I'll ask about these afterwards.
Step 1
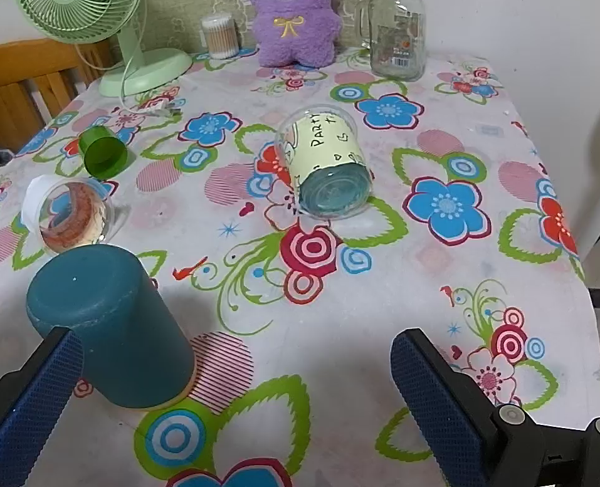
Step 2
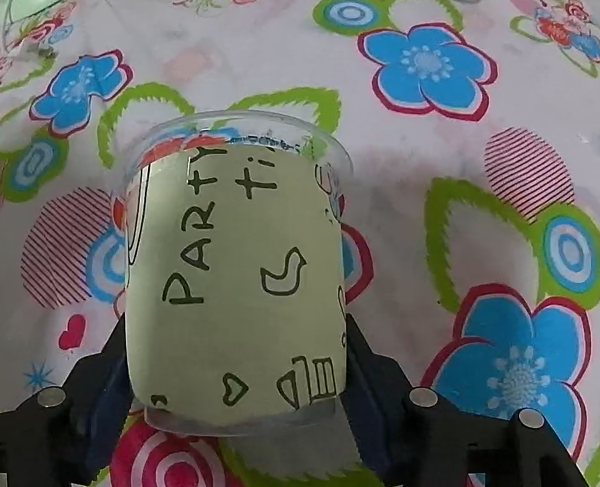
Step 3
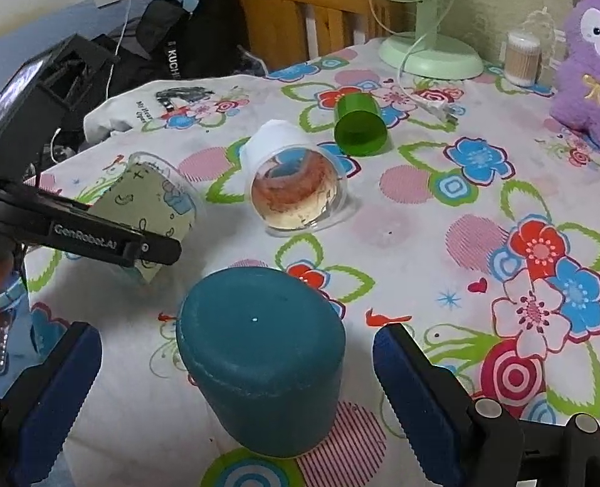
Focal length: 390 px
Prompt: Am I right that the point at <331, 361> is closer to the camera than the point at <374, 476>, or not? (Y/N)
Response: Y

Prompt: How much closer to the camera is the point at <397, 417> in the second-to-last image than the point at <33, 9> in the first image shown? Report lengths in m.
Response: 0.326

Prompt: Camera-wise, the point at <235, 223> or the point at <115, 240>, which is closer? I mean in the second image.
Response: point at <235, 223>

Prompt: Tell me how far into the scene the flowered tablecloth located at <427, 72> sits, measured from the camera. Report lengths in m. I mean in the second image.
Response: 0.196

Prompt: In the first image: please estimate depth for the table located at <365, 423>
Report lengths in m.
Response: 0.211

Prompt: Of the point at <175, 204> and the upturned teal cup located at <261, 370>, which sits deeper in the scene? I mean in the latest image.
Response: point at <175, 204>

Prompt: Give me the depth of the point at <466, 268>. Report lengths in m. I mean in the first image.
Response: 0.281

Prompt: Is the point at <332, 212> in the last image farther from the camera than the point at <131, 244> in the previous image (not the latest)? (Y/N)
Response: Y

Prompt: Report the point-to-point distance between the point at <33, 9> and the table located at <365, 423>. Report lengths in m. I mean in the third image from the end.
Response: 0.667

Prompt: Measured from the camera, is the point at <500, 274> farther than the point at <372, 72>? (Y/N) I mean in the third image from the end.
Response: N

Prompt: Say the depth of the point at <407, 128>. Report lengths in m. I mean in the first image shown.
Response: 0.415

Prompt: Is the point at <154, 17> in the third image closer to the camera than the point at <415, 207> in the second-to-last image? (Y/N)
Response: N

